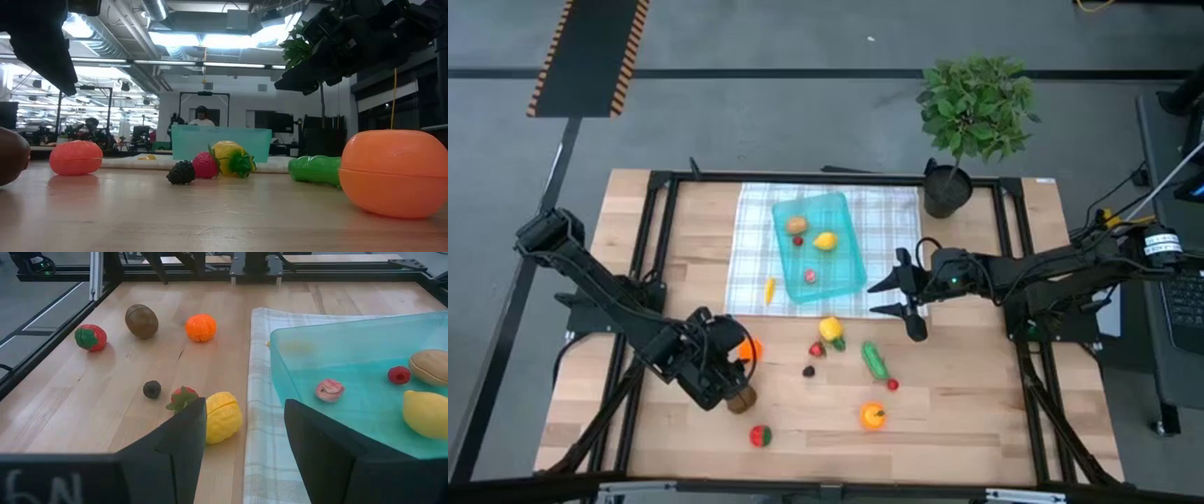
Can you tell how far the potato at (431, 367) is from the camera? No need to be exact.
About 27 cm.

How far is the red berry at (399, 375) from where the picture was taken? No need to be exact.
About 29 cm.

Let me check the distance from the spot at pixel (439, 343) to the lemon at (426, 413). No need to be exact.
About 15 cm.

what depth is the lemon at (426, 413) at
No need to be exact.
About 22 cm.

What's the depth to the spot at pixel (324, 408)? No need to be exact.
About 28 cm.

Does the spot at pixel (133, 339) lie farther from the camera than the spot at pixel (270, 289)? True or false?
False.

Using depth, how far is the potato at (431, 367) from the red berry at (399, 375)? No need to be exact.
About 3 cm.

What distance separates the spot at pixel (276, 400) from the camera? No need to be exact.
About 28 cm.

